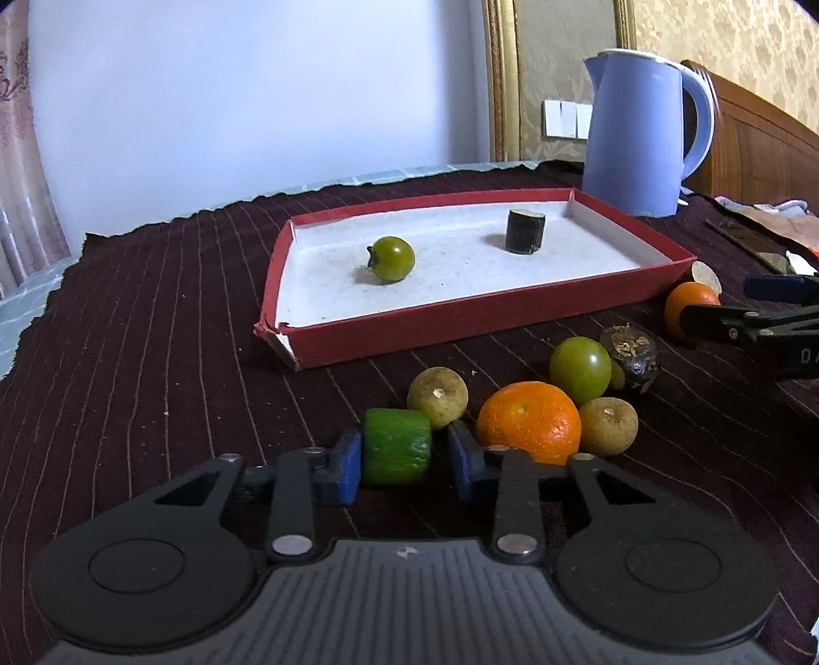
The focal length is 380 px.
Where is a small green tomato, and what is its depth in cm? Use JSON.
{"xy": [391, 258], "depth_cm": 27.3}
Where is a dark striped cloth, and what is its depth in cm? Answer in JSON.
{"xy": [153, 358], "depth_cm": 22.9}
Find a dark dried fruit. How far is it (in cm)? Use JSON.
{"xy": [631, 356], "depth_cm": 17.3}
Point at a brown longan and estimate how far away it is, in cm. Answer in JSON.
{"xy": [438, 396], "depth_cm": 16.2}
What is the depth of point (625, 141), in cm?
38.0
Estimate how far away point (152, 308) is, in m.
0.292
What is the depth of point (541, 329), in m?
0.230
